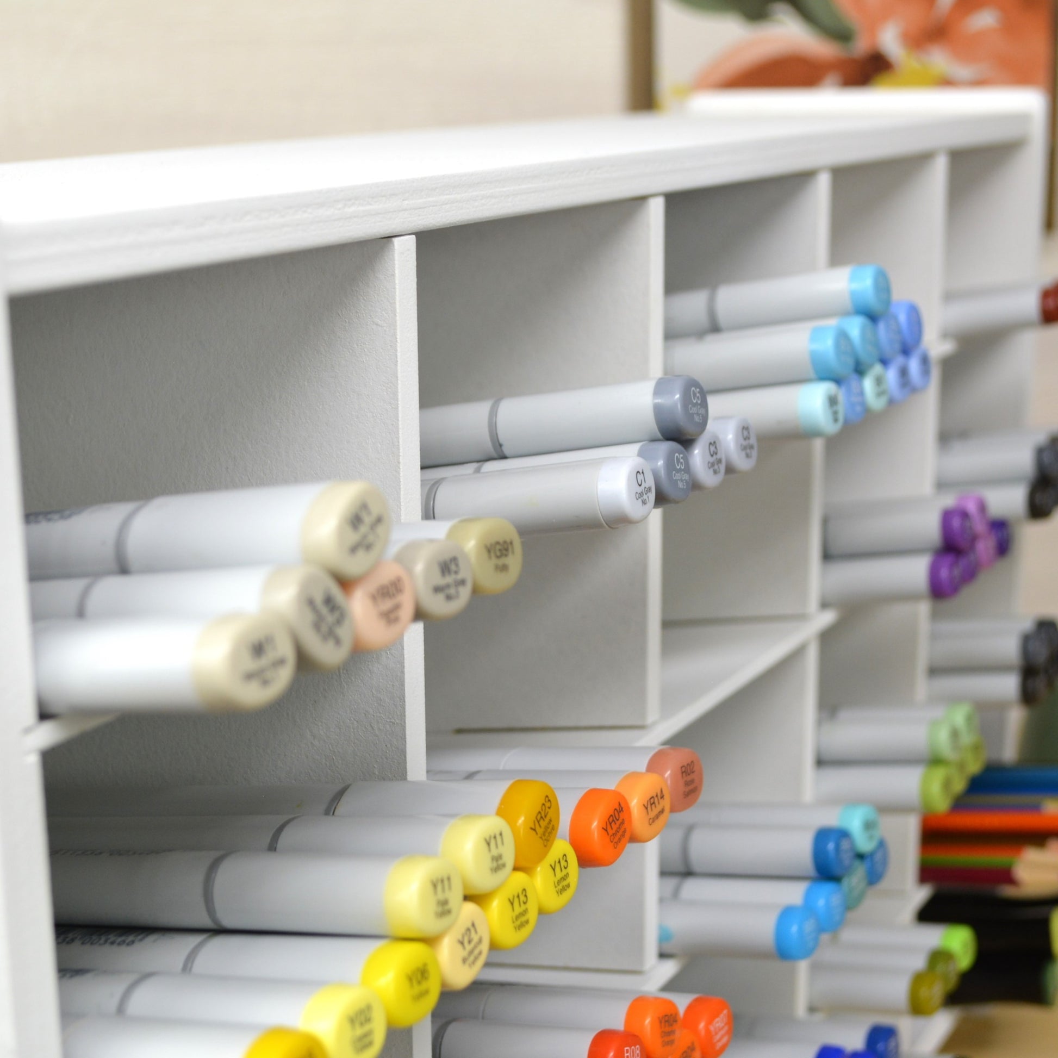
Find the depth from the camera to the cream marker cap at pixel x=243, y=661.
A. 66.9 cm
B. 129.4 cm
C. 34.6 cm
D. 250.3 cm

C. 34.6 cm

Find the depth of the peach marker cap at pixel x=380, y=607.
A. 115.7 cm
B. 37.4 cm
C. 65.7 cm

B. 37.4 cm

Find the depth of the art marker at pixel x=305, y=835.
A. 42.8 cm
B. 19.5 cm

A. 42.8 cm

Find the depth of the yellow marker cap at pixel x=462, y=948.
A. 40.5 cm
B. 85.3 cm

A. 40.5 cm

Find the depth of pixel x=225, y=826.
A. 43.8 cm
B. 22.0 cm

A. 43.8 cm

